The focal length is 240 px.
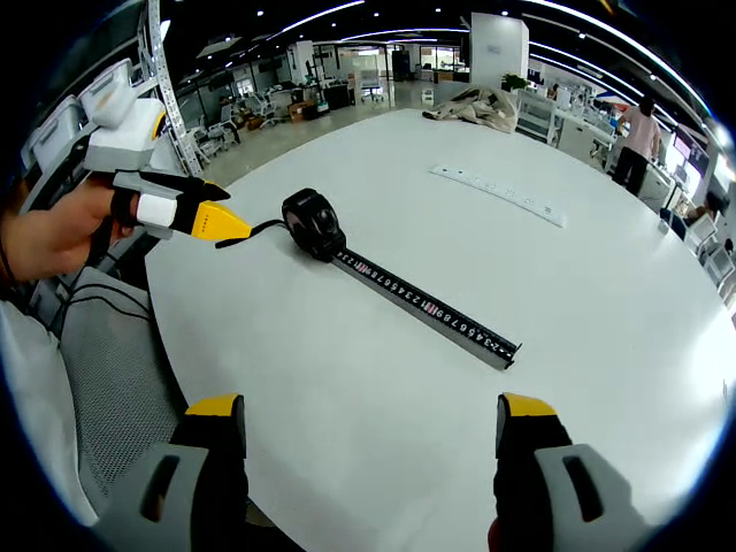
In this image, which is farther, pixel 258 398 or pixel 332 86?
pixel 332 86

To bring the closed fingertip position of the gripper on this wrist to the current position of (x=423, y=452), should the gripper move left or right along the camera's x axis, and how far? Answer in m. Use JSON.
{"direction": "right", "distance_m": 0.041}

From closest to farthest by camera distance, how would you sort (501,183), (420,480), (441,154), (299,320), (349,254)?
(420,480) → (299,320) → (349,254) → (501,183) → (441,154)

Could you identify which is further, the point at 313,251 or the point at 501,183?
the point at 501,183

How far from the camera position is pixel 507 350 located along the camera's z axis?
20.9cm

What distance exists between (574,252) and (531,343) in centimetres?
21.2

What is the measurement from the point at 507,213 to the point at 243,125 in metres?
5.62

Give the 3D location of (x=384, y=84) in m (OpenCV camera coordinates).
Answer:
(0.284, -4.606, 4.214)

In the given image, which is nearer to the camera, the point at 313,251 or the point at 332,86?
the point at 313,251

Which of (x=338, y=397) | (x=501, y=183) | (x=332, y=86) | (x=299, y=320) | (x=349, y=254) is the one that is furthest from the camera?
(x=332, y=86)

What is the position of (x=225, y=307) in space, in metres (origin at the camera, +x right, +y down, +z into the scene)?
(-0.201, 0.032, 0.291)

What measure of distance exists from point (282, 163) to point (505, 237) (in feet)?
1.88

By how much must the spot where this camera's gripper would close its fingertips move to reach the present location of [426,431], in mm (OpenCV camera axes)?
(44, 70, 61)

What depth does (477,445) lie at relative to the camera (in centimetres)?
17.0

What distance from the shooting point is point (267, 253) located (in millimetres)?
347

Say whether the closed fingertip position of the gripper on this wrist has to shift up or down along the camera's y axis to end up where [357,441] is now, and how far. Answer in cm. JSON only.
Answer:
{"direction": "down", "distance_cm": 7.9}

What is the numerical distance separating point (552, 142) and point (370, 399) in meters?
3.08

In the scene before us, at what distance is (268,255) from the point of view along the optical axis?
1.128ft

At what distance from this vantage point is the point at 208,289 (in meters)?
0.32

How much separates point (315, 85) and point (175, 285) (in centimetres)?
508.4

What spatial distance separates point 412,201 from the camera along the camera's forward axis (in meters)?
0.40

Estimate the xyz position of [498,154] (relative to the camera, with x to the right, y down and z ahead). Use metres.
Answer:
(0.345, -0.355, 0.533)

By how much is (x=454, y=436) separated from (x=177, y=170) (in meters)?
1.39

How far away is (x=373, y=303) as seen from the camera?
27.6 centimetres

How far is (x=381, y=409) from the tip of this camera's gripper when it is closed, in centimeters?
9.4

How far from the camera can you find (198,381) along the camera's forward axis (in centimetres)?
22.5

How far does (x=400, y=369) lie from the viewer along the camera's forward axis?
22.6 cm
